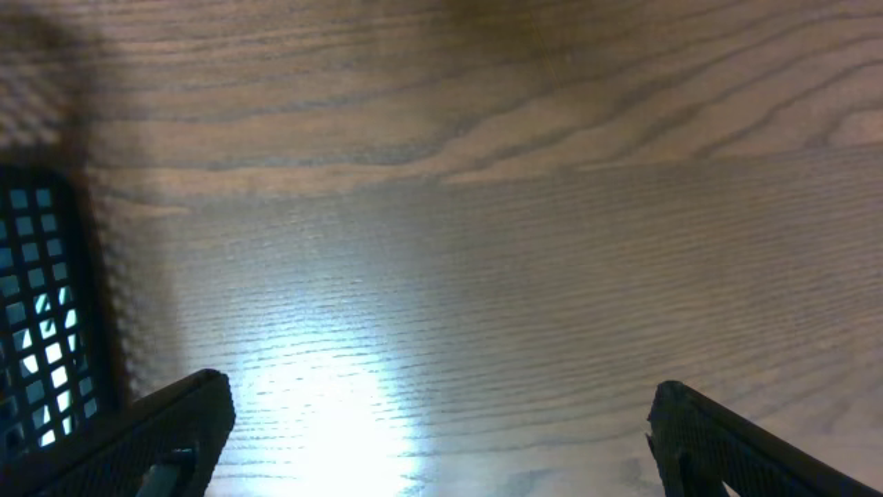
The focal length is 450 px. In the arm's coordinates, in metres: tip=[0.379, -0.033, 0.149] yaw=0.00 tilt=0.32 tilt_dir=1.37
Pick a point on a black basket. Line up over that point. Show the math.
Black basket: pixel (57, 385)
Going straight down, the gripper lands at: (420, 277)
Error right in the picture ≈ -0.178 m
Error up in the picture ≈ -0.047 m
Picture right, in the arm's axes = (cos(yaw), sin(yaw)) = (cos(0.00), sin(0.00)) = (1.000, 0.000)
Picture up, in the arm's axes = (-sin(yaw), cos(yaw)) = (0.000, 1.000)
Move = error right * picture right + error up * picture up = -0.178 * (1.000, 0.000) + (-0.047) * (0.000, 1.000) = (-0.178, -0.047) m
New position = tip + move = (0.379, -0.033) + (-0.178, -0.047) = (0.201, -0.080) m
Distance to move = sqrt((-0.178)^2 + (-0.047)^2) = 0.184 m
Lined up to begin with (within 0.02 m)? 0.184 >= 0.02, so no
